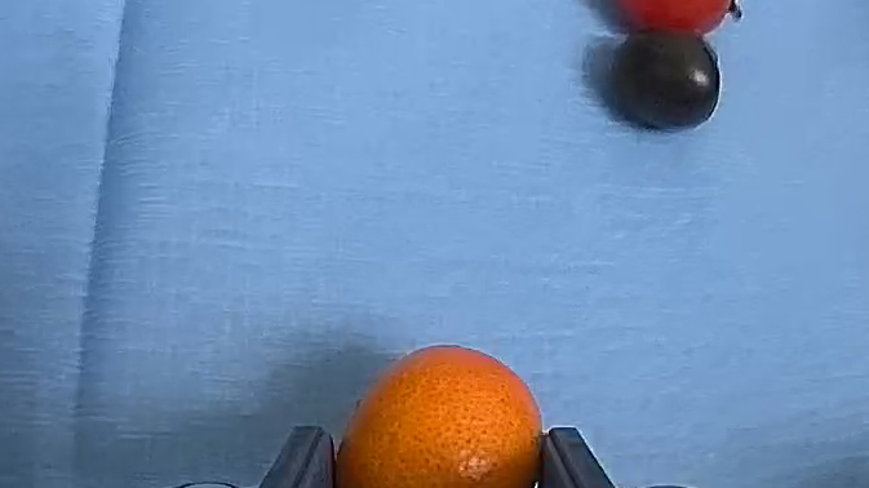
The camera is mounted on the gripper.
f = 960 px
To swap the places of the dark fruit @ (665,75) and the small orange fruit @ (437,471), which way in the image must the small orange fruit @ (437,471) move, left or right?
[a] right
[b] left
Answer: [a] right
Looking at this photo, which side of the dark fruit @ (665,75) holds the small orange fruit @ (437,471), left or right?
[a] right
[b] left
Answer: [b] left
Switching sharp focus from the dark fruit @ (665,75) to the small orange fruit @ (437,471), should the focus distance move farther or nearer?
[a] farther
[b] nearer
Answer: [b] nearer
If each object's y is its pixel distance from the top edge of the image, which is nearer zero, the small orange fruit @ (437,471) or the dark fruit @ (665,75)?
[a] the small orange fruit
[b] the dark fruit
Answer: [b] the dark fruit
